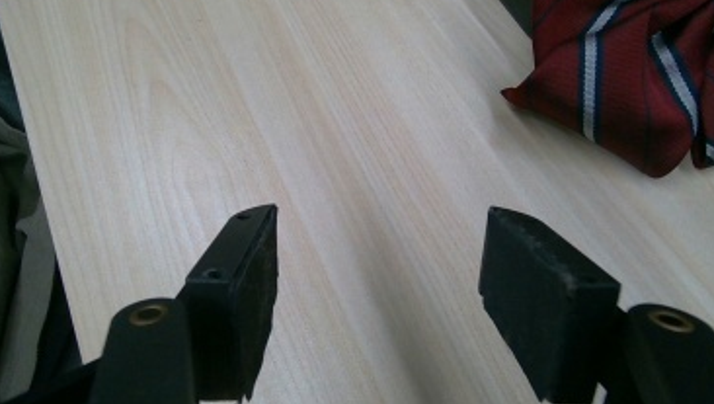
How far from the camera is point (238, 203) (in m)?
0.178

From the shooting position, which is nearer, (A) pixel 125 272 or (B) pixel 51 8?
(A) pixel 125 272

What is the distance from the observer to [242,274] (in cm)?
7.4

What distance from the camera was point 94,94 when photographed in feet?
0.660

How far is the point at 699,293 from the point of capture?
154 mm

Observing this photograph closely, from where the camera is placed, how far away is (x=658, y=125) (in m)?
0.151

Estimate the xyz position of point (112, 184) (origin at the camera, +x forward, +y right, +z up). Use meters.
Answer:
(0.186, -0.111, 0.008)

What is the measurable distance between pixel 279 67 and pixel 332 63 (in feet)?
0.081

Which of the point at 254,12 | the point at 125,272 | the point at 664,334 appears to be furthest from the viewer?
the point at 254,12

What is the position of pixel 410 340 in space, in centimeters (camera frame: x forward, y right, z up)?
(15.7, 2.0, -5.1)

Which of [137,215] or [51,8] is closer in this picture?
[137,215]

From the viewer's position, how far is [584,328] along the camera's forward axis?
7.2cm

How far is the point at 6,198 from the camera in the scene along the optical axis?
261 millimetres

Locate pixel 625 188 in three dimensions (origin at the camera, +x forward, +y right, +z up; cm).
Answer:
(16.6, 10.3, 0.5)

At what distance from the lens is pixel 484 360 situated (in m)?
0.153

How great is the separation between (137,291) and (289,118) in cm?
9.8

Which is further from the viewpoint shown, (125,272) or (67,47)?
(67,47)

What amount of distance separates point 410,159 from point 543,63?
0.059 meters

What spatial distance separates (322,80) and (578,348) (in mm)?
152

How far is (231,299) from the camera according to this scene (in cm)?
6.9

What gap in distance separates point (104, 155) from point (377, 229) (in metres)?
0.131

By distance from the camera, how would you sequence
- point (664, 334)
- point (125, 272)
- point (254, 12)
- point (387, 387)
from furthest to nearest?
point (254, 12)
point (125, 272)
point (387, 387)
point (664, 334)

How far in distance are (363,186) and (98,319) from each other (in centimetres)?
12.2
